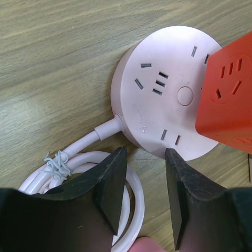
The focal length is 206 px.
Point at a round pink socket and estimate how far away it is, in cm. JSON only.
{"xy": [157, 99], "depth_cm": 14.4}
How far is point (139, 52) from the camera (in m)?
0.136
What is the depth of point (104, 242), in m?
0.090
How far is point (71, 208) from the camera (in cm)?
5.5
